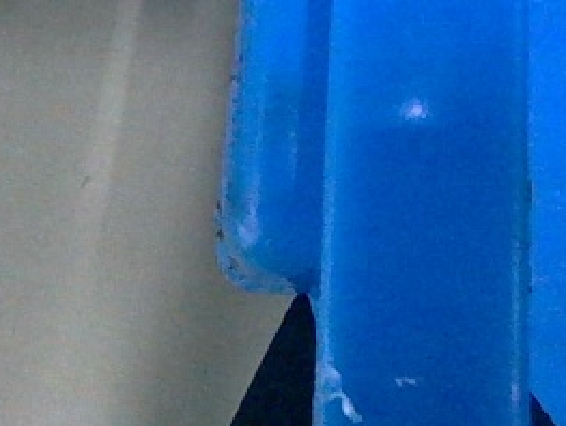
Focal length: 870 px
- How far does the point at (261,265) lie from the point of view of this shot (centimetres)?
= 7.5
- From the camera, how far is the point at (427,265) (centimetres)?
= 6.4
- the depth at the point at (403,164) (centimetres)?
= 6.4
- At what distance from the camera does the point at (317,44) appear (centimetres)?
= 7.1
- So how far is the point at (427,265) from the point at (336,328) (centimetres)?
= 0.8
- In this picture, how far from the camera is the point at (308,216) (centimetres)?
= 7.1
- Give me the depth of the point at (360,287). Use centimetres.
= 6.5
- how far the point at (403,164) from the point at (308,216)
Use centimetres.
= 1.0
